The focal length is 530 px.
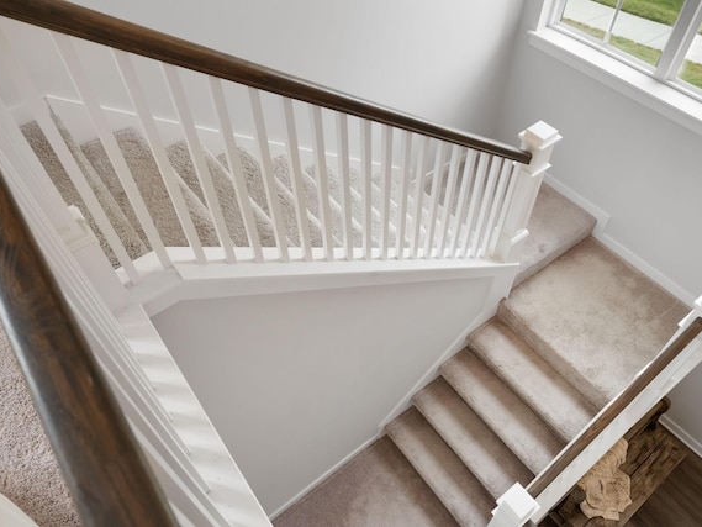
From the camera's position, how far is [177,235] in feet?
6.55

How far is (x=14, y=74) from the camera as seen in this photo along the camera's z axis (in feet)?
3.71

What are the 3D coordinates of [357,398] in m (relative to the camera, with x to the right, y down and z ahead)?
(0.04, 0.75, 2.97)

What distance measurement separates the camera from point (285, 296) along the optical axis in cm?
192

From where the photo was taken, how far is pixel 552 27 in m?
3.42

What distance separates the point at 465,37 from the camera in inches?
130

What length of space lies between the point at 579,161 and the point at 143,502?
3.72 metres

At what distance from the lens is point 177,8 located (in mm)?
2160

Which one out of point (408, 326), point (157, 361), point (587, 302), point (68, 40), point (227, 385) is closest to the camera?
point (68, 40)

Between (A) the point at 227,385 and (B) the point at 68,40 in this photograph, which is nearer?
(B) the point at 68,40

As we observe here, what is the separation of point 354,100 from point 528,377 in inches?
88.6

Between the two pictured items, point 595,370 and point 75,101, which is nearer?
point 75,101

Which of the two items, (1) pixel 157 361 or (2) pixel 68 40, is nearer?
(2) pixel 68 40

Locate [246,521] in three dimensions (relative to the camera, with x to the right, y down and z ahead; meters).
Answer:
(-0.25, 0.61, 1.28)

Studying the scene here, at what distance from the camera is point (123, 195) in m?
2.20

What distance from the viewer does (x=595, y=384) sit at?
2.97m

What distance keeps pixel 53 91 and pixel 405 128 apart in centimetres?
146

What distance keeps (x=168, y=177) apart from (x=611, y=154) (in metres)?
2.91

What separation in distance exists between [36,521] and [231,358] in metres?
1.14

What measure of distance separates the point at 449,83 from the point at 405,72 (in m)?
0.45

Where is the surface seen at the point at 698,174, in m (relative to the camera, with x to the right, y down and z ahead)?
(1.96, -0.50, 2.94)

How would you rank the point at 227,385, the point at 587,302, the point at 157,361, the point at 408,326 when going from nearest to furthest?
the point at 157,361
the point at 227,385
the point at 408,326
the point at 587,302

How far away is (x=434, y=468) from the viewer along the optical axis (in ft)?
10.9
